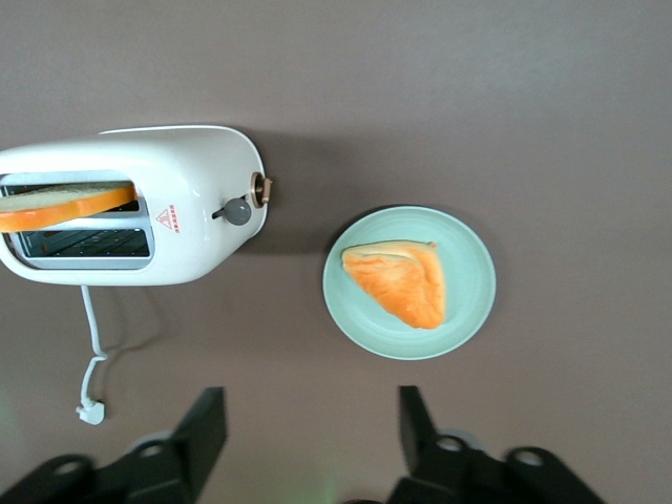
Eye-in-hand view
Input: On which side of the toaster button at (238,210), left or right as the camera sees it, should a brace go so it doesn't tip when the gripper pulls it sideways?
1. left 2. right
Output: 2
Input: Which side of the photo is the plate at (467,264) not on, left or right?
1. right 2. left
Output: 2
